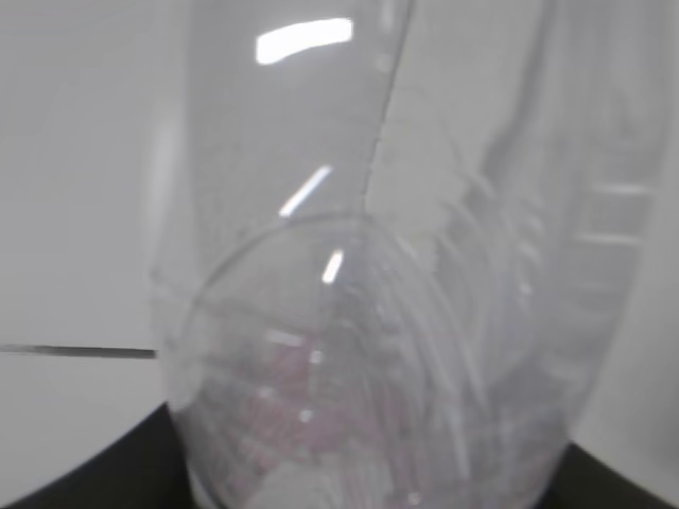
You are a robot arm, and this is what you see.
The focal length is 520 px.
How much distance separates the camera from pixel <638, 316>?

29.4 centimetres

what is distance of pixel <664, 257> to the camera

28.0 centimetres

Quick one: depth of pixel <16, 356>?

32.9 centimetres

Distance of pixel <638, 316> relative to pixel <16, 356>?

37.1 centimetres

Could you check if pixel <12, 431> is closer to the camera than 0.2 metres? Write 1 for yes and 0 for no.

0

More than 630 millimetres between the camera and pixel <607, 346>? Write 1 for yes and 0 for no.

0

